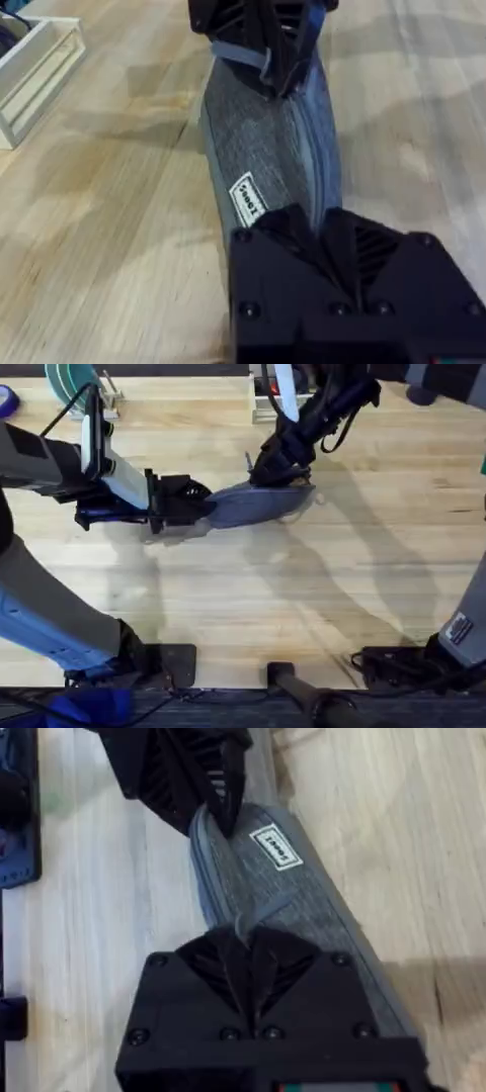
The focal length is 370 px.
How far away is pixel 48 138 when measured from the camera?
1.107 ft

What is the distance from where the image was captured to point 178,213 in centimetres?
28.2

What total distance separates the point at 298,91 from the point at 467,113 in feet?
0.78

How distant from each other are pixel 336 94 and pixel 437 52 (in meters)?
0.16

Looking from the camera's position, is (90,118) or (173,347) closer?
(173,347)

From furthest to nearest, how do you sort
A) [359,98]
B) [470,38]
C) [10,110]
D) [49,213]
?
[470,38], [359,98], [10,110], [49,213]

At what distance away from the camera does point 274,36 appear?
219mm

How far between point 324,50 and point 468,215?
26.1 centimetres

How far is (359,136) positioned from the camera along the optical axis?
346mm

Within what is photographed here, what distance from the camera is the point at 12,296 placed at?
0.759ft

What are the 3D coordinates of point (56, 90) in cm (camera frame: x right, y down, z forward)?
(-19.9, -9.8, 38.2)

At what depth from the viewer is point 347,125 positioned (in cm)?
35.7

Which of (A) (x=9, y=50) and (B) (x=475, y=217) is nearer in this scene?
(B) (x=475, y=217)

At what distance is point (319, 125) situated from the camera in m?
0.22

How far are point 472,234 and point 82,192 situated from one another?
29.8cm

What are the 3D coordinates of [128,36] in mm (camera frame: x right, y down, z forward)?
(-150, -192, 477)

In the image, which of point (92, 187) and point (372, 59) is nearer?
point (92, 187)

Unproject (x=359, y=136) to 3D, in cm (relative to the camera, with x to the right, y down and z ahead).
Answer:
(10.6, -4.1, 34.6)

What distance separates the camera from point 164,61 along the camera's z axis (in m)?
0.43

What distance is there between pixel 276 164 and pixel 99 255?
0.459ft

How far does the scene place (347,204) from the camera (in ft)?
0.95

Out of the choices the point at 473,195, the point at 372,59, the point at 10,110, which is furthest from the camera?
the point at 372,59

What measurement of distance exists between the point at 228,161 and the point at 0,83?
25.4cm
